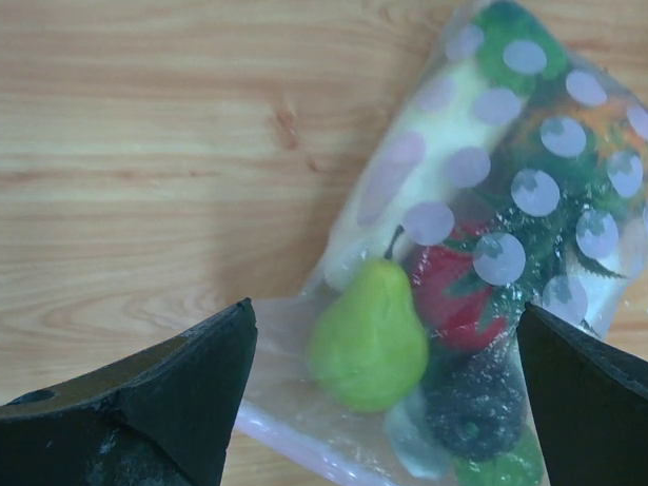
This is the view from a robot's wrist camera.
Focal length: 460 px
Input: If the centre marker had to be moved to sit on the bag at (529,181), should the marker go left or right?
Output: right
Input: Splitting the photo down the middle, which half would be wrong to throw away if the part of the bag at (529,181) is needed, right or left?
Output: right
